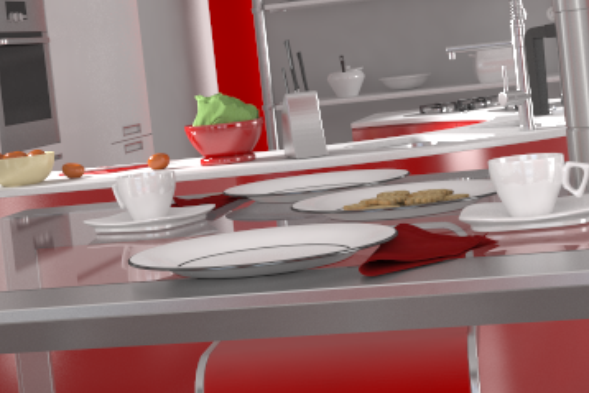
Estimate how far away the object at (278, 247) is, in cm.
116.7
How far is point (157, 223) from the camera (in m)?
1.53
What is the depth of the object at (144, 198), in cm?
154.2
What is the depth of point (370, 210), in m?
1.42
